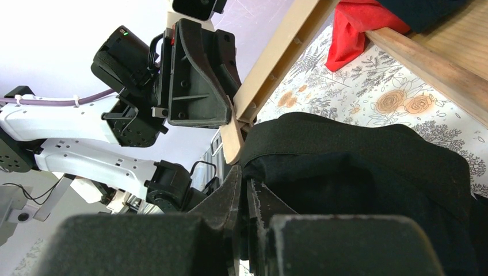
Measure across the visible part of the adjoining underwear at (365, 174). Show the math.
Real size ~ 13.0 cm
Opposite edges: (252, 128), (469, 217)
Size in pixels = sqrt((469 - 252)**2 + (217 - 128)**2) = 235 px
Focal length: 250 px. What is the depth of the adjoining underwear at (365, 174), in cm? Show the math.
Distance from the camera = focal length * real size / size in pixels = 250 * 13.0 / 235 = 13.8 cm
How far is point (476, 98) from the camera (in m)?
0.195
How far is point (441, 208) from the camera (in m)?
0.133
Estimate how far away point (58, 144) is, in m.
0.432
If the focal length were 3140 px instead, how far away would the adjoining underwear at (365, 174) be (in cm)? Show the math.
Distance from the camera = focal length * real size / size in pixels = 3140 * 13.0 / 235 = 173.7 cm
